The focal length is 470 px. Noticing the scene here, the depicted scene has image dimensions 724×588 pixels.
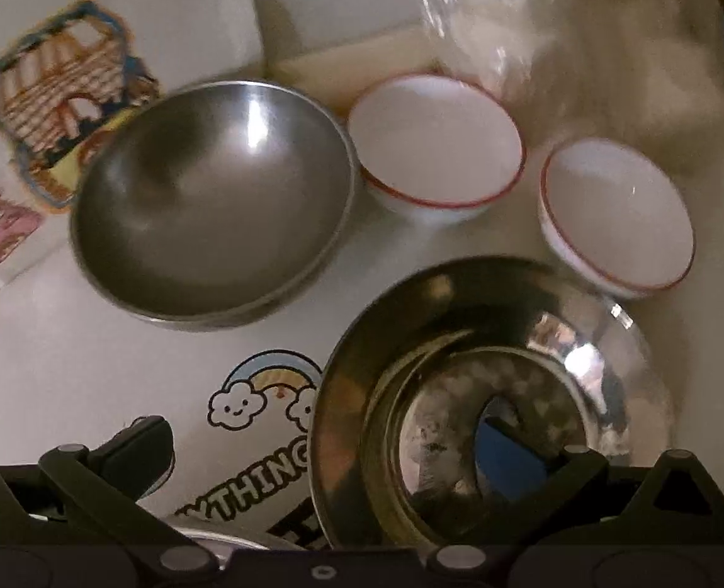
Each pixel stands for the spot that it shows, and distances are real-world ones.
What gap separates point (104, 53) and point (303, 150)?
10.8 cm

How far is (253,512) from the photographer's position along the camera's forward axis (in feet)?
0.595

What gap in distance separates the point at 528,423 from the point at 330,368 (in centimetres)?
9.4

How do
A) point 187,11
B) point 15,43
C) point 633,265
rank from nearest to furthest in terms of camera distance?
point 15,43, point 187,11, point 633,265

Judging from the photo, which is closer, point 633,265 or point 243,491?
point 243,491

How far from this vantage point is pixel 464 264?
7.90 inches

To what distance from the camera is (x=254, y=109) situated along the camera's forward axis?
0.208 m

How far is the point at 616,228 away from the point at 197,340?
22.4 centimetres

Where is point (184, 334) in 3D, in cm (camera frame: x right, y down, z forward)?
(-8.5, 1.9, 21.4)

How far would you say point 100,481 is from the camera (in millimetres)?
71

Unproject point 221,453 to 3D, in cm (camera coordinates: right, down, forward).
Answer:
(-6.1, 7.0, 19.2)

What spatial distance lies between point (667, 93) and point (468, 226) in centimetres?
14.9

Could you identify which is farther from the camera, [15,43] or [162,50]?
[162,50]

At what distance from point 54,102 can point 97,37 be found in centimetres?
3.7

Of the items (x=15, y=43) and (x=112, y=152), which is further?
(x=112, y=152)

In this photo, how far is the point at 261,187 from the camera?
0.211m

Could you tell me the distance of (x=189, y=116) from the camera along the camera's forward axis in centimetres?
20.3

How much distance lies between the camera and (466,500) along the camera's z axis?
0.184 metres

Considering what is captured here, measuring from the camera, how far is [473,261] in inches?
7.92

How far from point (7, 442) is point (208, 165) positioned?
17.9 cm

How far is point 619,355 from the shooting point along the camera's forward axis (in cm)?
19.4

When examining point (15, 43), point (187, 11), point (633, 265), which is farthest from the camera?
point (633, 265)

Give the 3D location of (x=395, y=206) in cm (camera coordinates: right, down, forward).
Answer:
(1.5, -4.0, 21.4)
